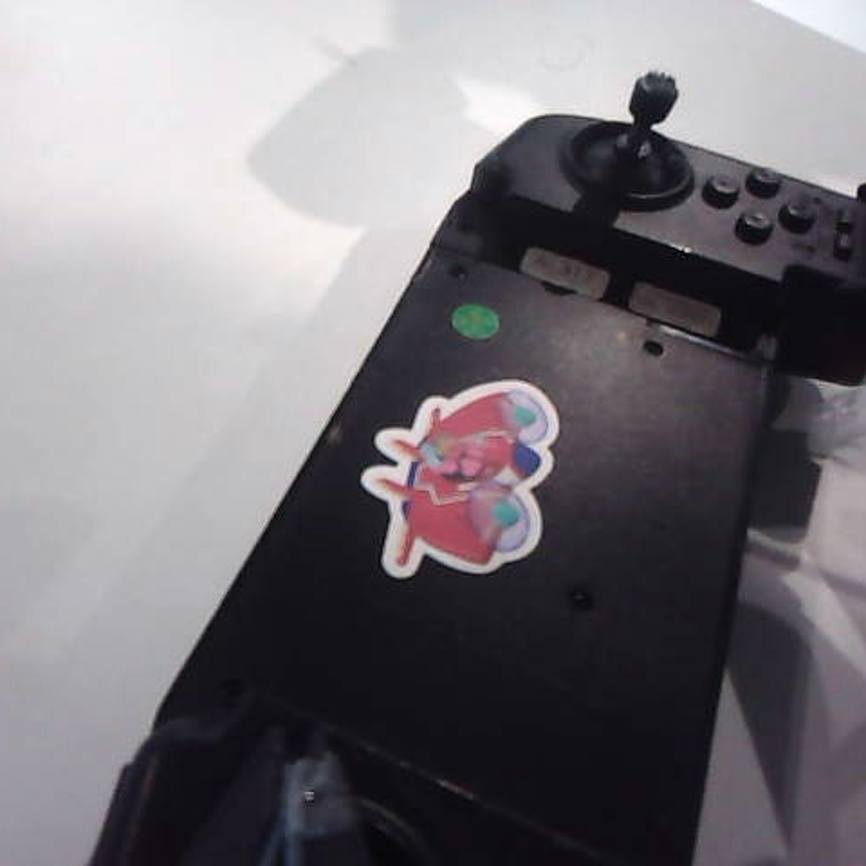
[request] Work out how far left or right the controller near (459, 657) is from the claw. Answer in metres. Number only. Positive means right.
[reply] 0.023
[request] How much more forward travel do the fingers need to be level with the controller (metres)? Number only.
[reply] 0.031
